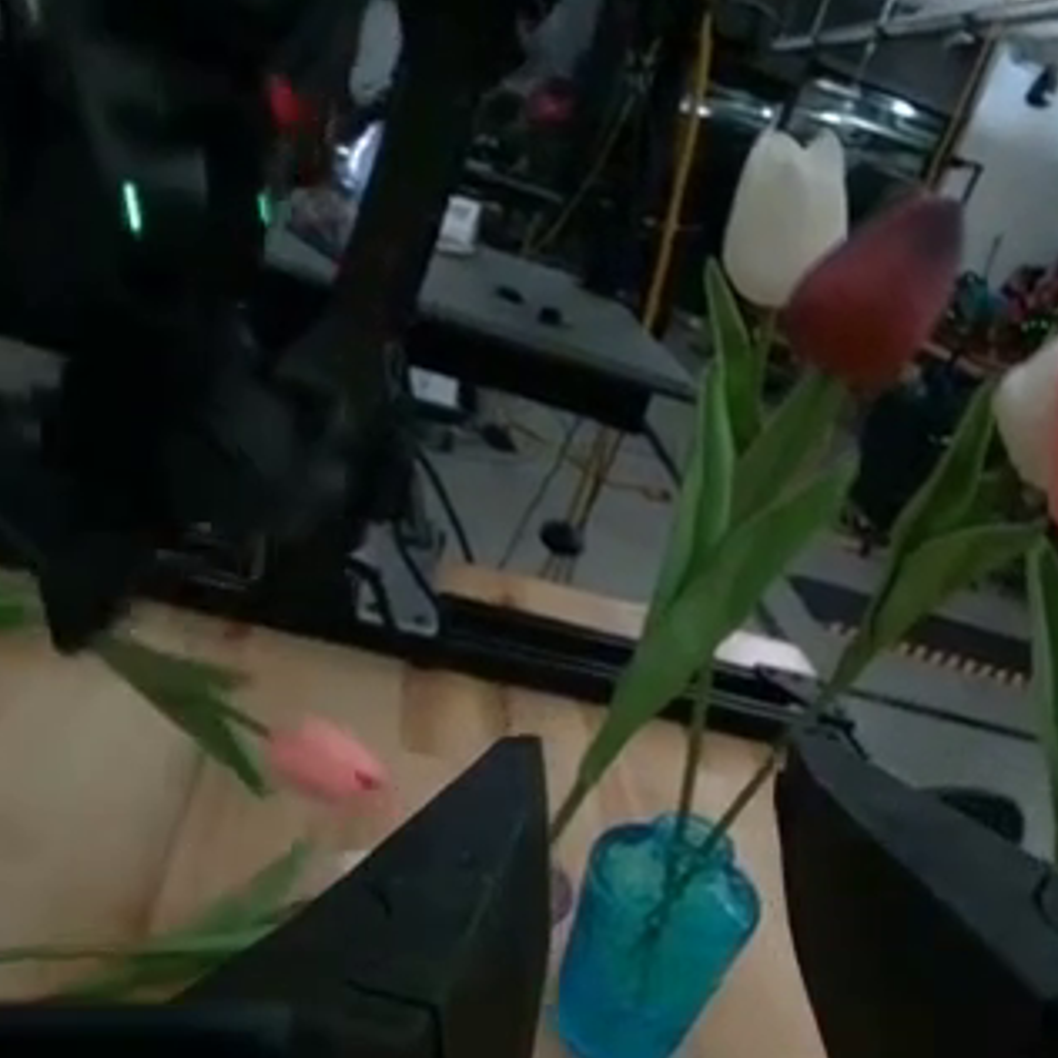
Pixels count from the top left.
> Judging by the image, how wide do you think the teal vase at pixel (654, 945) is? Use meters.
Roughly 0.064 m
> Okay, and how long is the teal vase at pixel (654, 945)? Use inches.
Roughly 4.2 in
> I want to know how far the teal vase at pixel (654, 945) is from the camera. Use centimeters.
Roughly 40.5 cm
